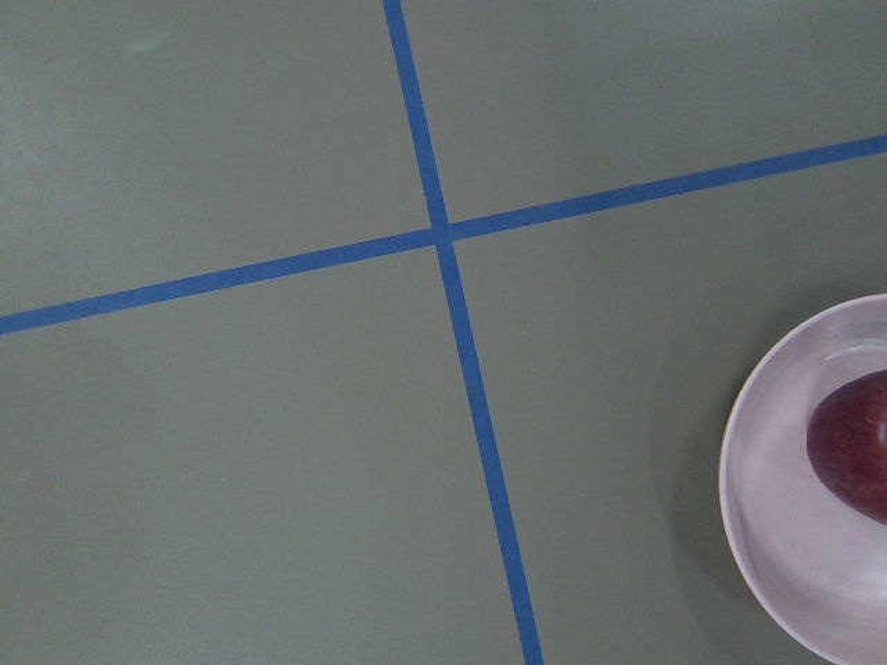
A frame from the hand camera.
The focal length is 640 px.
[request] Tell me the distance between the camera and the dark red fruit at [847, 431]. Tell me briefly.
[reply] Estimated at 306 mm.
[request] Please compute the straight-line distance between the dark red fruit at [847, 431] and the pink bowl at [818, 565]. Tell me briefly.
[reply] About 89 mm apart.
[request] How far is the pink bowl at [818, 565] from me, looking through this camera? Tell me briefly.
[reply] About 347 mm.
